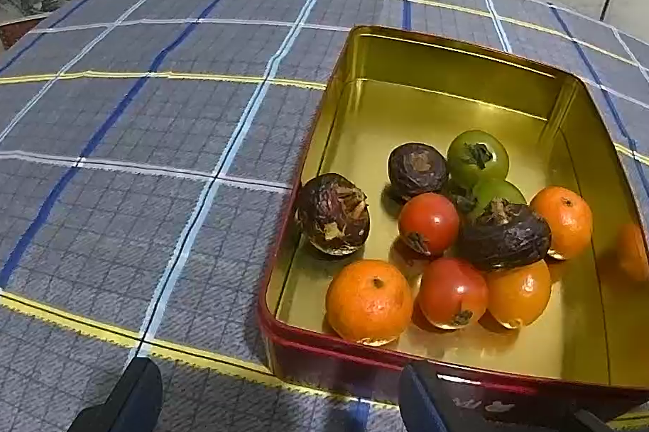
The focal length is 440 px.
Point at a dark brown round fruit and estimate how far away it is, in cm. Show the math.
Pixel: (333, 216)
Edge pixels: (302, 230), (366, 198)
Size in the image = √((366 - 302)² + (230 - 198)²) = 72 px
True size ≈ 3.4 cm
Distance from the camera = focal length × true size / size in the image = 440 × 3.4 / 72 = 20.8 cm
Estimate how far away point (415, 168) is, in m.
0.23
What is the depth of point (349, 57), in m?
0.28
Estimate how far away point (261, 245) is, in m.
0.23
